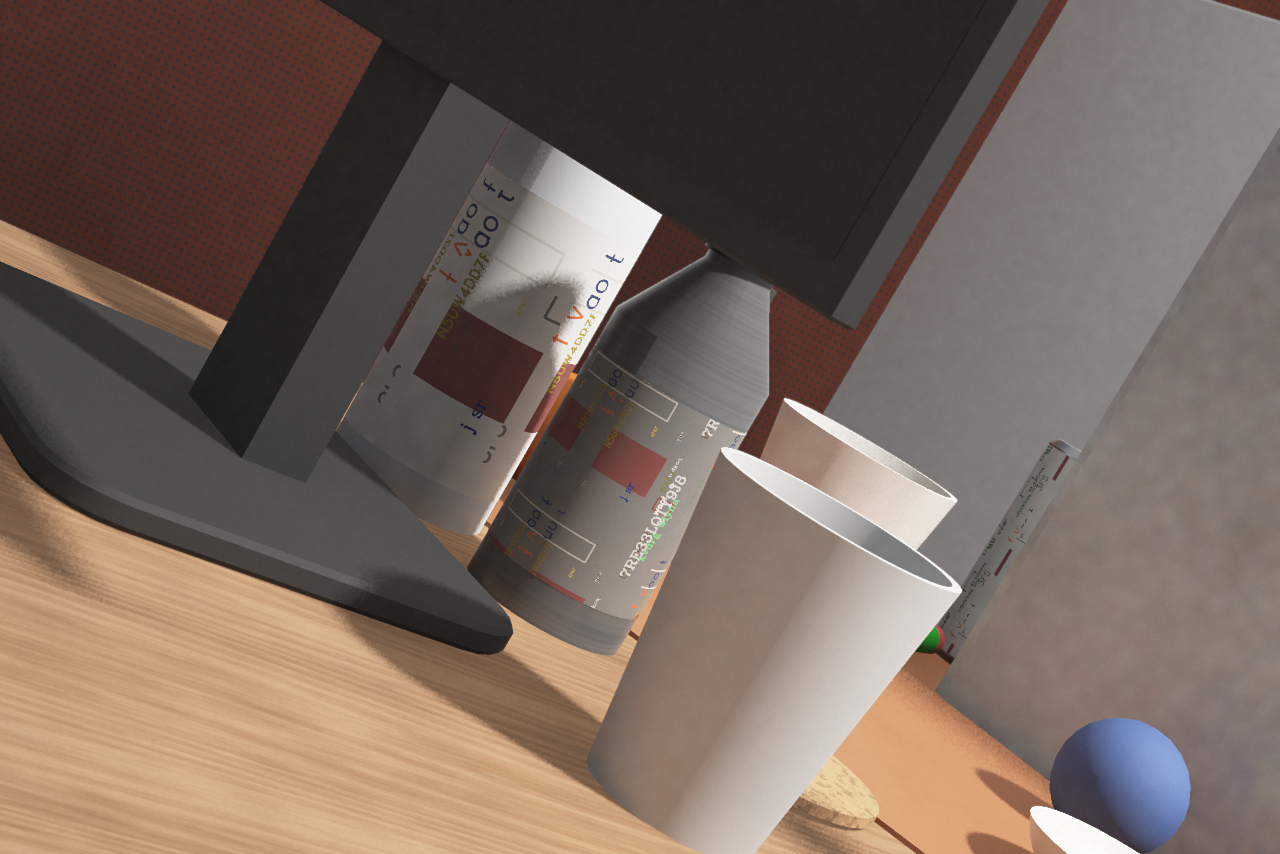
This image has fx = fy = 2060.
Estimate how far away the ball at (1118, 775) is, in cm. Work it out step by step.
True span ≈ 5.5 cm
Edges: (1062, 746), (1186, 811)
Span in pixels = √((1186 − 1062)² + (811 − 746)²) = 140 px
Depth = focal length × true span ÷ span in pixels = 2060 × 5.5 ÷ 140 = 80.9 cm
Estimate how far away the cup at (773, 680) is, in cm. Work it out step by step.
True span ≈ 6.4 cm
Edges: (652, 608), (852, 728)
Span in pixels = √((852 − 652)² + (728 − 608)²) = 233 px
Depth = focal length × true span ÷ span in pixels = 2060 × 6.4 ÷ 233 = 56.6 cm
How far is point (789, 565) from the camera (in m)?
0.548
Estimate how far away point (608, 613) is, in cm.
71.0
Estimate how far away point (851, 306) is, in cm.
46.2
